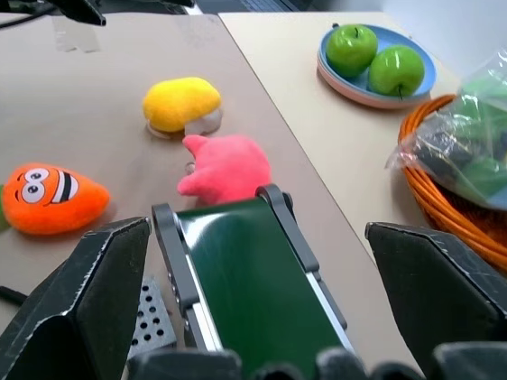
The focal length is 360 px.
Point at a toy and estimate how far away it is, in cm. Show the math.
Location: (232, 165)
Opposite edges: (194, 170), (269, 168)
Apparent size = sqrt((269 - 194)^2 + (170 - 168)^2) = 75 px
True size ≈ 8.0 cm
Distance from the camera = focal length * true size / apparent size = 360 * 8.0 / 75 = 38.4 cm
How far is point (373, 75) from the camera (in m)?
0.509
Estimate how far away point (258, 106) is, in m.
0.510
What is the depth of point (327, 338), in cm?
24.0
